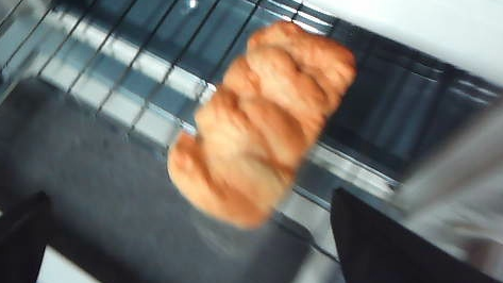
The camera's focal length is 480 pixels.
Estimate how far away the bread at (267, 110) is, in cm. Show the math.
True span ≈ 9.9 cm
Edges: (203, 212), (315, 35)
Apparent span = √((315 - 203)² + (212 - 35)²) = 209 px
Distance from the camera = focal length × true span / apparent span = 480 × 9.9 / 209 = 22.7 cm
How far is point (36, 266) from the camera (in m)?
0.11
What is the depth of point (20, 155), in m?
0.35
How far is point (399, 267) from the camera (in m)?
0.09
